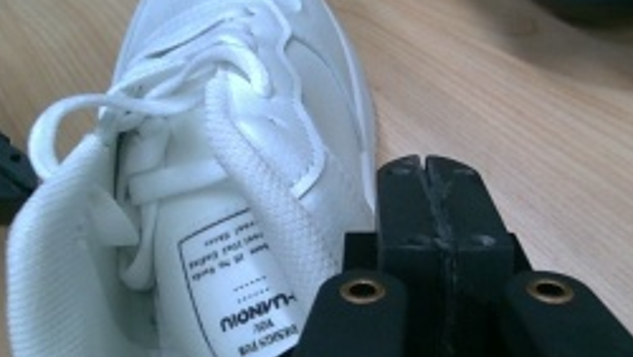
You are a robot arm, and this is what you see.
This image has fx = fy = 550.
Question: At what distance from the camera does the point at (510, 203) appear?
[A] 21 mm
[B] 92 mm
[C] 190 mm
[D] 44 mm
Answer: C

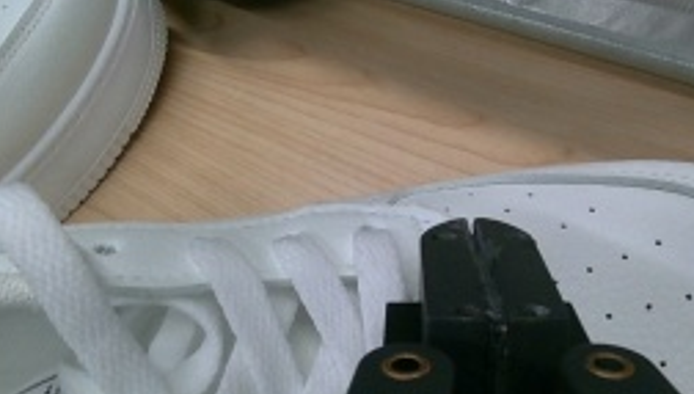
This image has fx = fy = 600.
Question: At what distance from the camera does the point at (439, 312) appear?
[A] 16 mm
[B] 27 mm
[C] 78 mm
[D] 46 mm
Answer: C

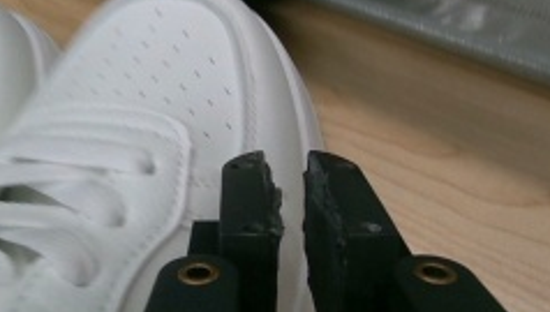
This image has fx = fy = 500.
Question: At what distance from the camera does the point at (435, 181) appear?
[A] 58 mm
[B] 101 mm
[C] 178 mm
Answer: C

